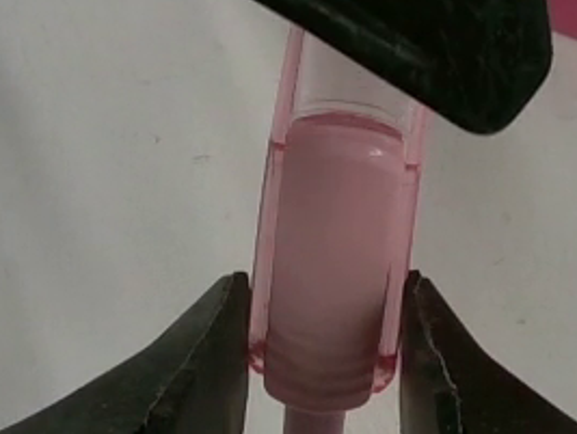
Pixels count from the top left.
| point (55,165) compared to point (279,251), nearer | point (279,251) |
| point (353,355) camera distance | 0.14 m |
| farther from lens, point (435,137) or point (366,55) | point (435,137) |
| point (225,126) range from camera | 0.34 m |
